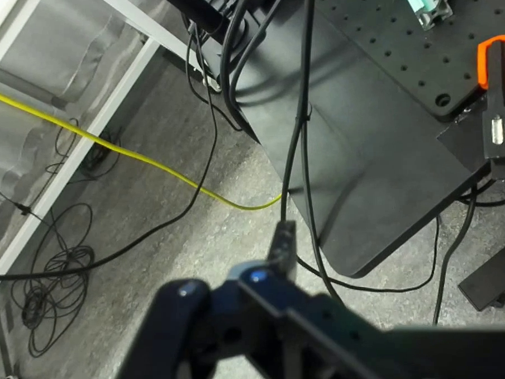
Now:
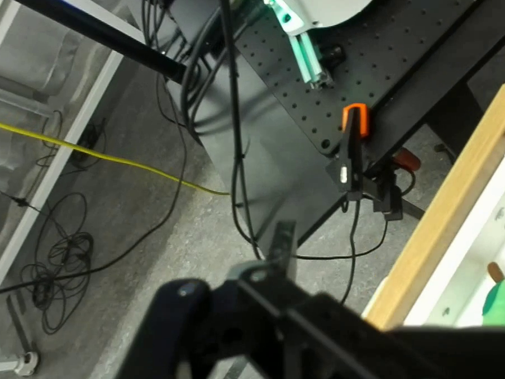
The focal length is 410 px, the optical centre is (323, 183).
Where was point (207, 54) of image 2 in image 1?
[257, 9]
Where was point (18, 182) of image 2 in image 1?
[24, 189]
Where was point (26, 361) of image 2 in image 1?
out of view
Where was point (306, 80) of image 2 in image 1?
[417, 8]
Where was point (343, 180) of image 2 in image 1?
[498, 140]
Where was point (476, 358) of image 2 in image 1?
on the gripper
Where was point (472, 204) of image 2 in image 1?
out of view
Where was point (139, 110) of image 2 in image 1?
[159, 120]
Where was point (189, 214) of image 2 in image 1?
[202, 232]
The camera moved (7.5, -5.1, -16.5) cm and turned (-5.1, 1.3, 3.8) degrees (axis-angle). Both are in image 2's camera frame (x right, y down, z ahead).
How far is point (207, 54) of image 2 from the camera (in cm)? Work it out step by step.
Match in image 1: (257, 9)
Lens distortion: small
With the camera's turn undone = (257, 9) rotated by (5.1, -1.3, -3.8) degrees = (231, -31)
Parallax in y = -31 - 54 = -85 px
Pixels from centre = -31 - 183 = -214 px
Depth = (focal length * move down - pixels from centre * move ahead) / parallax = (410 * (-5.1) - (-214) * (-16.5)) / (-85) = (-2091 - 3531) / (-85) = -5622 / (-85) = 66.1 cm
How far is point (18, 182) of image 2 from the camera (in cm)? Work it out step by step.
Match in image 1: (24, 189)
Lens distortion: small
With the camera's turn undone = (24, 189) rotated by (5.1, -1.3, -3.8) degrees = (9, 173)
Parallax in x = 9 - 18 = -9 px, too small to triangulate
Depth by eye: about 229.4 cm
